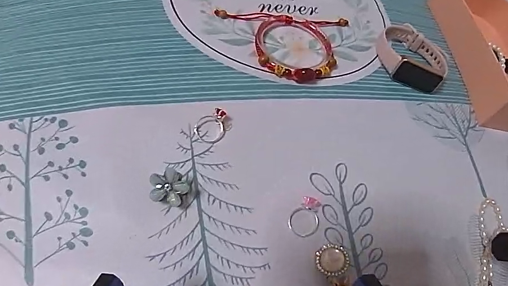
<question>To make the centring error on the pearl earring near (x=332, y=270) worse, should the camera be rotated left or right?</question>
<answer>left</answer>
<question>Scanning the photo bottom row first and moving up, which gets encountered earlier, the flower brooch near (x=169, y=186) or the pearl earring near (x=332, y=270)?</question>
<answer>the pearl earring</answer>
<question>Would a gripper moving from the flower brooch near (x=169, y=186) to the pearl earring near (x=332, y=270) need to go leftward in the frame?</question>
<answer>no</answer>
